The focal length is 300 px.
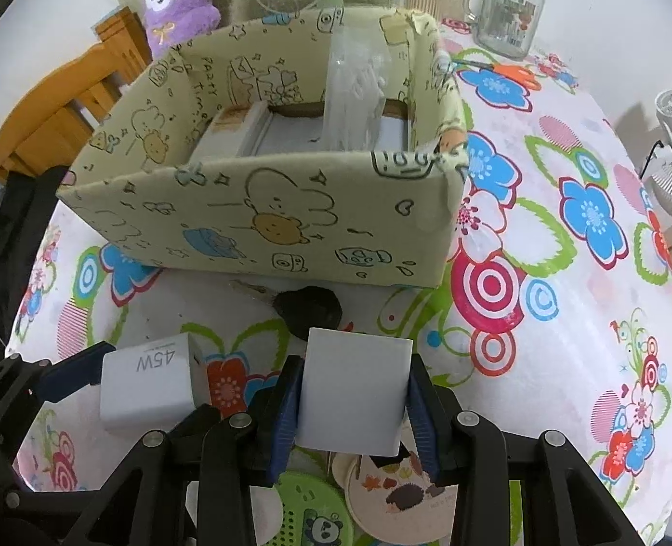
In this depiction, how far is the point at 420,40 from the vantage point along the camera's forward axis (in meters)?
0.132

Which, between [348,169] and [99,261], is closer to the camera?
[348,169]

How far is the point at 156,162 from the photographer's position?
17.4cm

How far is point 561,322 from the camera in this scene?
14.6 cm

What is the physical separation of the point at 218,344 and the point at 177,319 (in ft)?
0.120

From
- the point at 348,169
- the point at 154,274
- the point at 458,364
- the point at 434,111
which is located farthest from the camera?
the point at 154,274

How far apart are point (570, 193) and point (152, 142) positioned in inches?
12.64

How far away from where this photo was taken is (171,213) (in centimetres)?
10.5

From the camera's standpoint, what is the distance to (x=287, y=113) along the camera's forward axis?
220 millimetres

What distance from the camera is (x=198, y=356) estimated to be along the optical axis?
133mm

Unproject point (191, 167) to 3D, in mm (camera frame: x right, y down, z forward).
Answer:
(-47, -35, 85)

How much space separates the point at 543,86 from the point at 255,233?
0.372 meters

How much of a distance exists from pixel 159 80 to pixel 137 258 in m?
0.131

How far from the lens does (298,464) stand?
135 millimetres

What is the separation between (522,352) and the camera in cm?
14.3

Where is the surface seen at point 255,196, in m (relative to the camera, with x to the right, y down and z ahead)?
(-0.026, -0.024, 0.091)

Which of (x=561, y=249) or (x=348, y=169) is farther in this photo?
(x=561, y=249)

